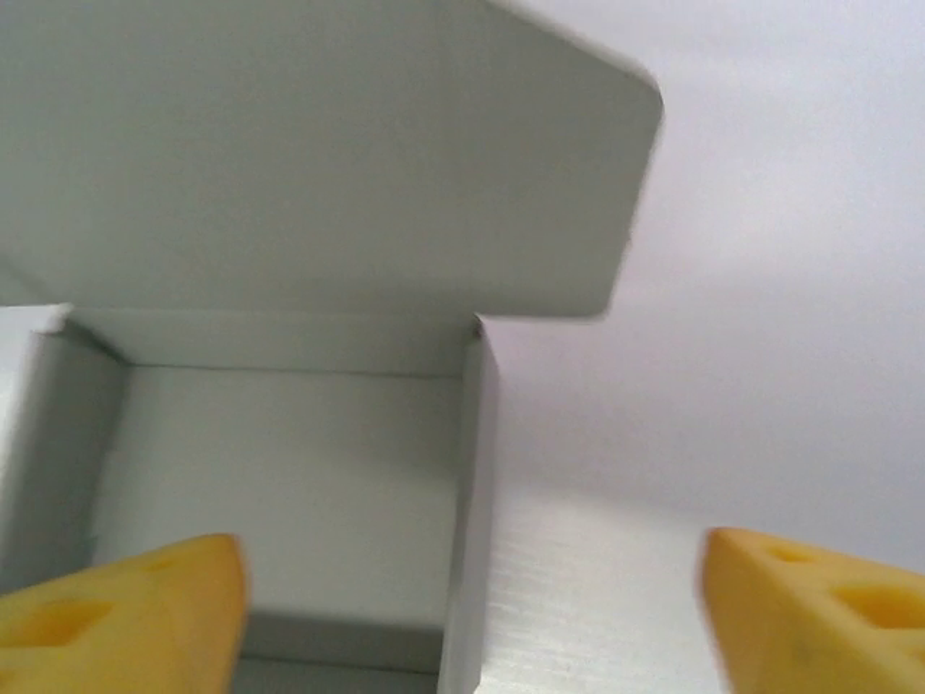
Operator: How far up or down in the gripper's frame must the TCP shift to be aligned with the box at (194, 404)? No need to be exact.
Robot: down: 4 centimetres
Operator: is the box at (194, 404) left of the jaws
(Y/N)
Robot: Y
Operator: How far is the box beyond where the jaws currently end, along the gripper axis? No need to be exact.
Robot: 11 centimetres
